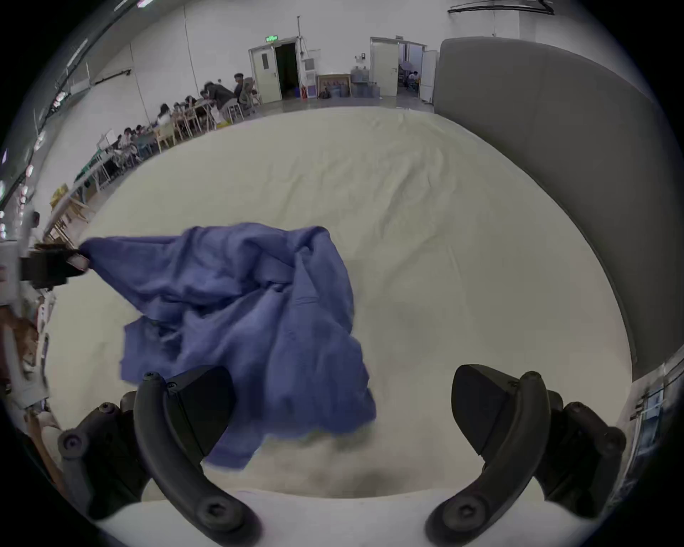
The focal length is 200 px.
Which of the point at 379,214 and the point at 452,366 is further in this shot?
the point at 379,214

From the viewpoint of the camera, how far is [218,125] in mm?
3058

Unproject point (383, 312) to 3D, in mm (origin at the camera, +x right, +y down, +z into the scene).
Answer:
(39, 37, 189)

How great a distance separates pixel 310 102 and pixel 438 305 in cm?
614.8

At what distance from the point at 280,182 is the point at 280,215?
103 millimetres

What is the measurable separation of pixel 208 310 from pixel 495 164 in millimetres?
719

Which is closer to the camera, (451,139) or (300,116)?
(451,139)

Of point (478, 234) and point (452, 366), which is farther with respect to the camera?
point (478, 234)

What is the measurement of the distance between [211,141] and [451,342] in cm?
104.5

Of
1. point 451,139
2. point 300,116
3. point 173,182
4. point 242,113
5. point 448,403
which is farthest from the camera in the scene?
point 242,113

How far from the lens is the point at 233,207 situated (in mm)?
300

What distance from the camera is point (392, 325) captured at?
0.181m

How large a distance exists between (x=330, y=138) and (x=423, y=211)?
37.4 centimetres

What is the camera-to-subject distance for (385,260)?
22.5cm

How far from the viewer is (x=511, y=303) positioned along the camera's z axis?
187 millimetres

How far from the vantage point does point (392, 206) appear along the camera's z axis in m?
0.283

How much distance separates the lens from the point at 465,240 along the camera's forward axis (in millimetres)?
244

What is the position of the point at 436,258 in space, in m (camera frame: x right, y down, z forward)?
(0.113, -0.018, 0.226)

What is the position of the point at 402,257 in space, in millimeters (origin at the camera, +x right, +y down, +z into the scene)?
(69, -19, 227)

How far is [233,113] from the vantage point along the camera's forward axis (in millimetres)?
3129

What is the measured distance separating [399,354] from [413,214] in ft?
0.649

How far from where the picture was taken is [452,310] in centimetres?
18.8

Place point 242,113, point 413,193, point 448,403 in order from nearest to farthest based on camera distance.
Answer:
point 448,403 → point 413,193 → point 242,113
